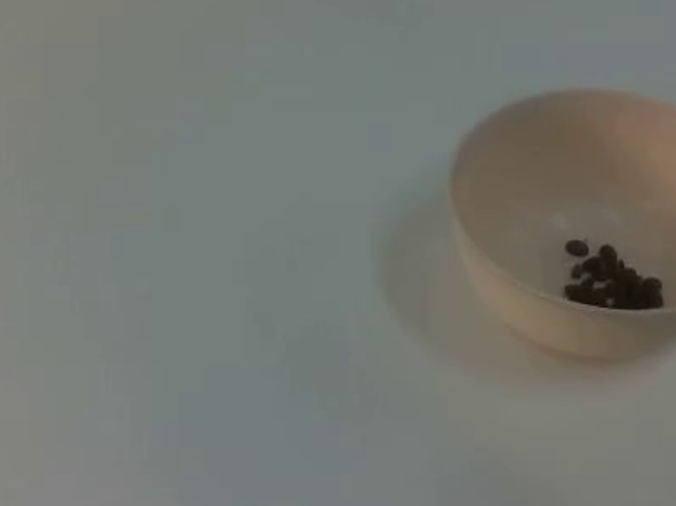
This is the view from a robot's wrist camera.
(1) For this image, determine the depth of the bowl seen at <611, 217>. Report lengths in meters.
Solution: Somewhere near 0.545m.
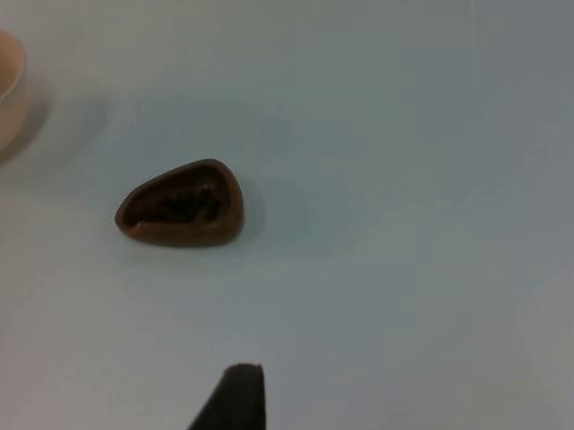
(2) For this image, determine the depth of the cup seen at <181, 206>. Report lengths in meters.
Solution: Somewhere near 0.514m.
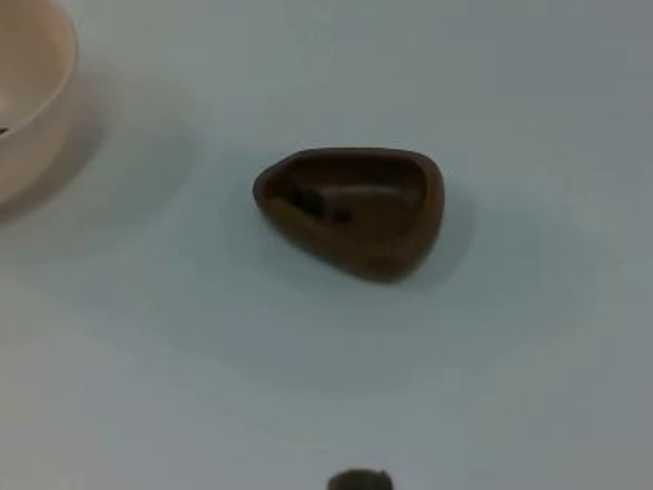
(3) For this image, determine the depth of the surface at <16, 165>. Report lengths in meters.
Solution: Somewhere near 0.492m.
